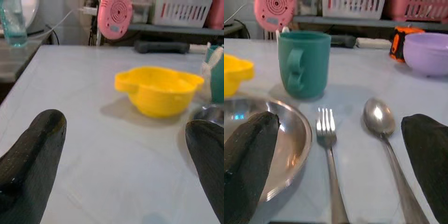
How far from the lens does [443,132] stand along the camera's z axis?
76 mm

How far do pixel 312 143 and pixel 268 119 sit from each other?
134mm

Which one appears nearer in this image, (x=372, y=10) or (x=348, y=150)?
(x=348, y=150)

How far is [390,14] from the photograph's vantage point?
0.709m

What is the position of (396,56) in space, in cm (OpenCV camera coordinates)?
(17.0, -15.6, 54.5)

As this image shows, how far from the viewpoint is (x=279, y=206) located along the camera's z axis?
149mm

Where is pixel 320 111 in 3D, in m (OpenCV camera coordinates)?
(-0.022, -0.001, 0.275)

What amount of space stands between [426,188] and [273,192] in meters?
0.097

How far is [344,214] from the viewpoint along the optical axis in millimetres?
149

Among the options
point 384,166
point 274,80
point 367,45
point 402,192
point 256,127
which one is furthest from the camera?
point 367,45

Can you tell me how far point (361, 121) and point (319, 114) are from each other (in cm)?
6.0

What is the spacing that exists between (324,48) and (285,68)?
63mm

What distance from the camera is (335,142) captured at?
21.9 cm

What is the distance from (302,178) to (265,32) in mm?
658

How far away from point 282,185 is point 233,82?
0.551 feet

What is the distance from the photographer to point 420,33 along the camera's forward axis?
0.492 m

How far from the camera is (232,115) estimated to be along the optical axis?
8.73 inches

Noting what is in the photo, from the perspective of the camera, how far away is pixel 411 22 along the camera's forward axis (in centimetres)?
68.7

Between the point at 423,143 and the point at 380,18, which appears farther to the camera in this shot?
the point at 380,18

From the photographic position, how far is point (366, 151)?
0.701ft

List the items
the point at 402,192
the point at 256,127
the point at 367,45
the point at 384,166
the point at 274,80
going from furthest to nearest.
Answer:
the point at 367,45
the point at 274,80
the point at 384,166
the point at 402,192
the point at 256,127

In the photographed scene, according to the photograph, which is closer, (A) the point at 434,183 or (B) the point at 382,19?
(A) the point at 434,183

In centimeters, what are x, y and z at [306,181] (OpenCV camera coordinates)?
(-2.7, 6.3, 17.1)
